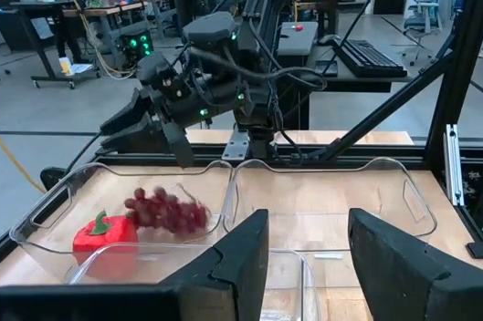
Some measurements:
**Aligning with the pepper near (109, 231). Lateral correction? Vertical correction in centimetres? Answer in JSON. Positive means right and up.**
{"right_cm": -23.7, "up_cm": -15.6}

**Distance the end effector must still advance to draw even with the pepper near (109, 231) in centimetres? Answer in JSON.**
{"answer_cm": 23.7}

